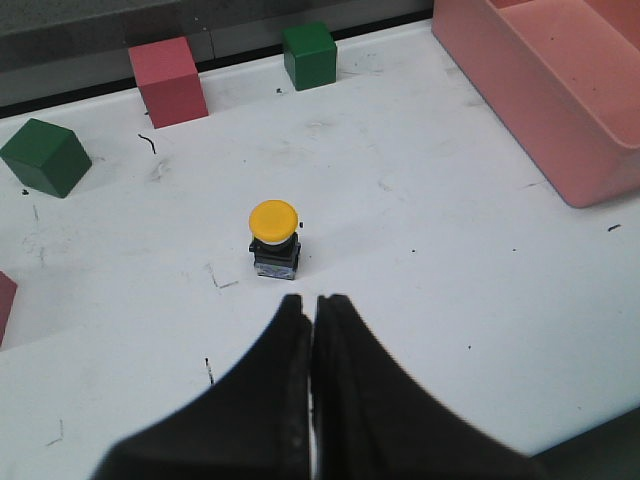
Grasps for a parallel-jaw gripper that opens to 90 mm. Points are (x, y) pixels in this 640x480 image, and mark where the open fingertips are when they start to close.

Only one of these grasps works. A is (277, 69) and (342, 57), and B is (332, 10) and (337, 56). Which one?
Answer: A

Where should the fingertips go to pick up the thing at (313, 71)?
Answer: [[272, 68], [347, 56]]

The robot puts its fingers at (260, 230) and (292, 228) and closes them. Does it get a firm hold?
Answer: No

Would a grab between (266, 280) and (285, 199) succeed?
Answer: Yes

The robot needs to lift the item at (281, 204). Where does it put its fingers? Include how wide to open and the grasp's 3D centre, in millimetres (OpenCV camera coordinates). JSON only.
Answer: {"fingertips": [[239, 242], [311, 233]], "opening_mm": 58, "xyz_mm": [-36, 16, 393]}

